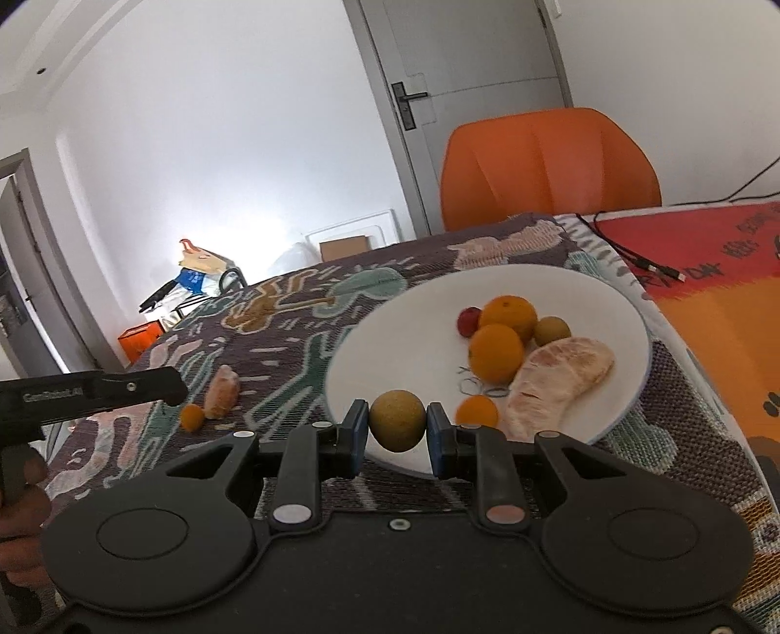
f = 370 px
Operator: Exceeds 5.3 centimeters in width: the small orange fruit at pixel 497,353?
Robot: nope
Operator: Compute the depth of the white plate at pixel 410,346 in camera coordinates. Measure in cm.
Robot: 27.5 centimeters
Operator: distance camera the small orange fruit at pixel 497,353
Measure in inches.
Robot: 8.4 inches
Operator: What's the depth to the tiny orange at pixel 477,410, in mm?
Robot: 188 millimeters
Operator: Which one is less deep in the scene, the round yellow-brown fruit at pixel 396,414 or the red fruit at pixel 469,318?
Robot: the round yellow-brown fruit
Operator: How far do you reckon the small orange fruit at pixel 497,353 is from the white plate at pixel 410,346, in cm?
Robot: 8.0 centimeters
